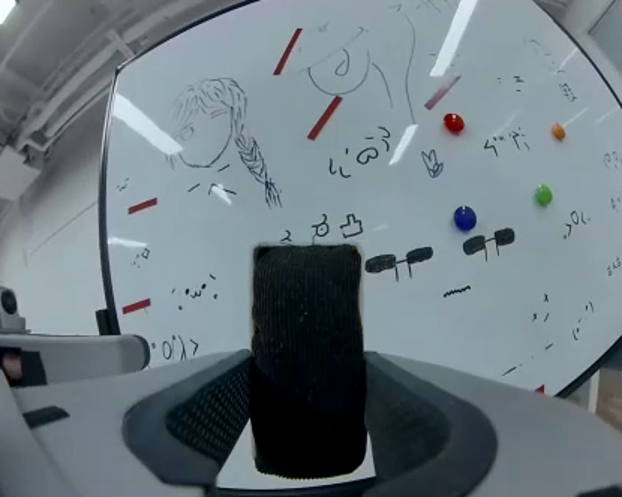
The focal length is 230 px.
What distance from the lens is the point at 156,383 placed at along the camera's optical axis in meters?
0.052

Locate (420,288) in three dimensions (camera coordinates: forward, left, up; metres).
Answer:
(0.241, -0.124, -0.045)

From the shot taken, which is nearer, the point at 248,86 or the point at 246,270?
the point at 246,270

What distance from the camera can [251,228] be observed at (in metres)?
0.272

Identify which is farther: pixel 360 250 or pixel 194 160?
pixel 194 160

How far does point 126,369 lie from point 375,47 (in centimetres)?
49.3

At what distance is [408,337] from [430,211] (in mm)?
148

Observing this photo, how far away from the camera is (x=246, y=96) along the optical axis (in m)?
0.299

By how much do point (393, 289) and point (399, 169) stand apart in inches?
5.70

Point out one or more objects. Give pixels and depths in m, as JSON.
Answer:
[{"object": "drawn-on whiteboard", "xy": [499, 132], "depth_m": 0.248}, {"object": "white whiteboard", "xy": [424, 144], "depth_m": 0.259}, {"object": "black felt eraser", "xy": [308, 309], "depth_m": 0.090}]

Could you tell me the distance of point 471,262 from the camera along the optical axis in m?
0.237

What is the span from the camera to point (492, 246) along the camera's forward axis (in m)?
0.235

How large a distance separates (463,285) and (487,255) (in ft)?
0.163

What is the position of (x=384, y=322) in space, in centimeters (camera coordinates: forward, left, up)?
(24.2, -8.2, -8.3)

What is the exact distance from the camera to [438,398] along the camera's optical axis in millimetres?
53

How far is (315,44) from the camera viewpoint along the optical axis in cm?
29.9

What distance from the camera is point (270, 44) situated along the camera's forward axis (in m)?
0.310

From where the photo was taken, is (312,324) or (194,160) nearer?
(312,324)
